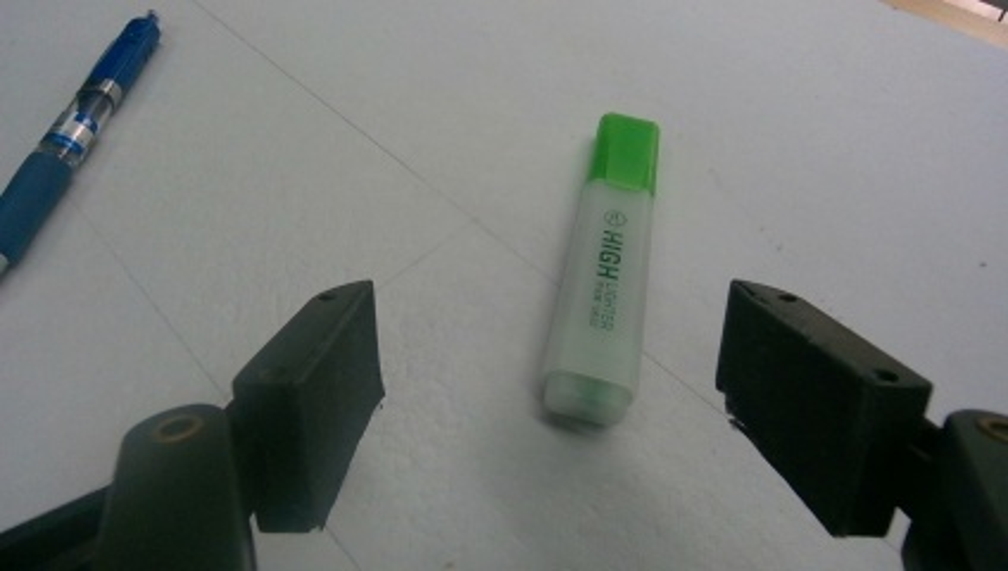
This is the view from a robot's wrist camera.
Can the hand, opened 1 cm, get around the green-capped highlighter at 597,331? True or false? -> False.
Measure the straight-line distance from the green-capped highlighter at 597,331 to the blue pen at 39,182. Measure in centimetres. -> 18 cm.
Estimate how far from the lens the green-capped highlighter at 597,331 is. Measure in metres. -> 0.14 m.
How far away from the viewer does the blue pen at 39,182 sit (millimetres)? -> 161 mm.
